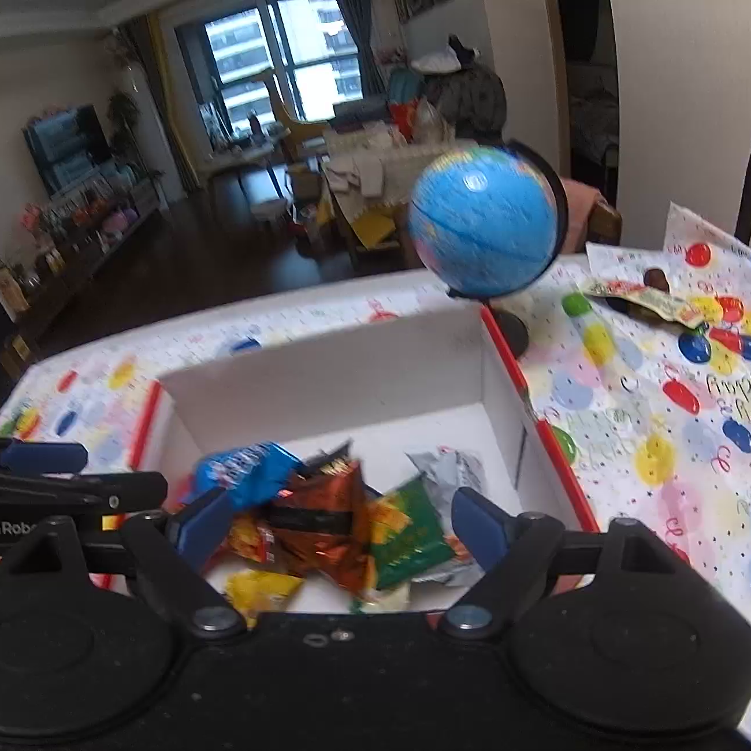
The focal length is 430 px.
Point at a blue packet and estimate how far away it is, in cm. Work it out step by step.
Position in the image: (255, 473)
Opposite edges: (240, 448), (254, 505)
Span in pixels = √((254 - 240)² + (505 - 448)²) = 59 px
Physical span ≈ 3.9 cm
Depth = focal length · physical span / span in pixels = 430 · 3.9 / 59 = 28.4 cm
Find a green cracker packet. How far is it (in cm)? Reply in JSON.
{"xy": [409, 543], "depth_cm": 25.6}
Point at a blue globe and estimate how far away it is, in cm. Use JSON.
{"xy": [483, 222], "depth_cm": 31.0}
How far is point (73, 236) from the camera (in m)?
2.756
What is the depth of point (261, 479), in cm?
27.5
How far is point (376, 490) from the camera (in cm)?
34.3
